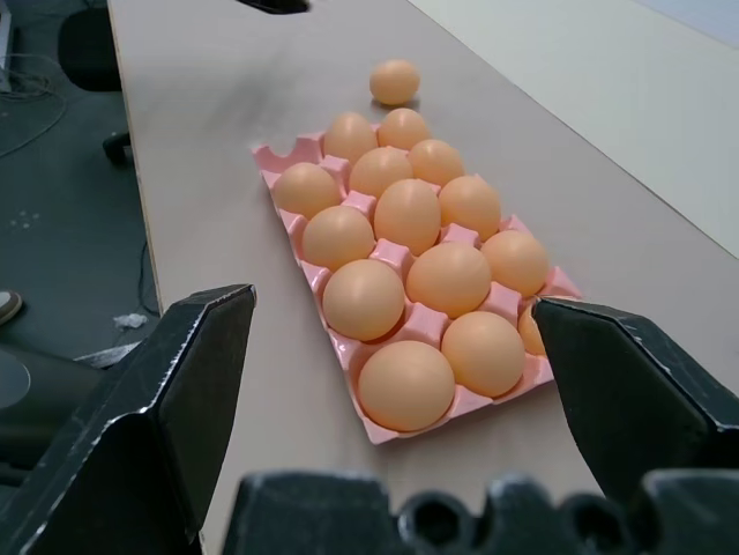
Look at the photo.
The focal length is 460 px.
Depth estimate for the spot at [538, 317], please. Give it in centimetres. Digits only.
10
Is the spot at [507, 222] more distant from the camera than 21 cm? (Y/N)
Y
I'm trying to figure out if the spot at [411, 288] or the spot at [199, 198] is closer to the camera. Which?
spot at [411, 288]
How much further from the lens than the spot at [187, 340] is the spot at [454, 201]? Give it in centimetres. Digits only.
22
